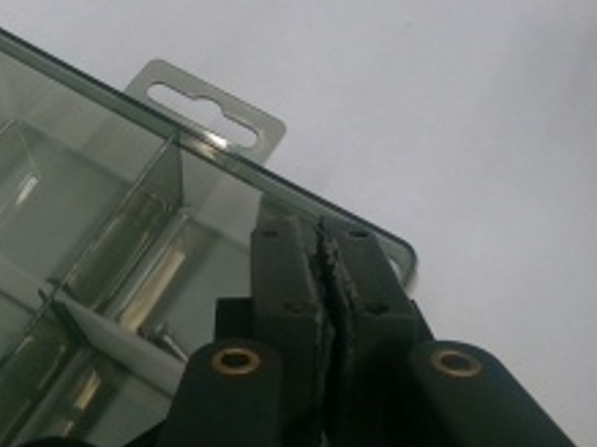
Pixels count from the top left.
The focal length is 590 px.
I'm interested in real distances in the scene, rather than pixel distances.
Can you measure the point at (257, 399) to the point at (42, 227)? A rough figure will do.
My estimate is 13cm.
Can you measure the point at (535, 50) to the point at (205, 385)? A rough figure will do.
My estimate is 21cm.
Can you measure the point at (80, 336) to the point at (407, 372)? A rough figure will do.
My estimate is 10cm.
The point at (535, 50) is how far from the camera? A rough figure will do.
Somewhere near 23cm.
Please report the distance between the lens and the point at (80, 336). A rough figure will do.
Roughly 15cm from the viewpoint.
Find the depth of the point at (53, 290). A rough figure will do.
It's about 12cm away.
Which object has the greater depth, the point at (257, 399) or the point at (42, 227)?
I'd go with the point at (42, 227).
